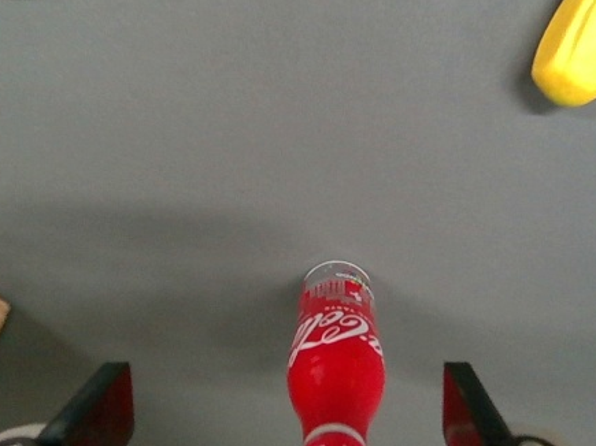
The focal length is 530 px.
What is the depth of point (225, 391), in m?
0.406
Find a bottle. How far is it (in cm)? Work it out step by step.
Location: (337, 359)
Edges: (288, 388), (382, 388)
Size in pixels = 382 - 288 = 94 px
Physical size ~ 4.9 cm
Distance from the camera = focal length * physical size / size in pixels = 530 * 4.9 / 94 = 27.6 cm
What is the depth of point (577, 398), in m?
0.399
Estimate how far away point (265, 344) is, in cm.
39.5
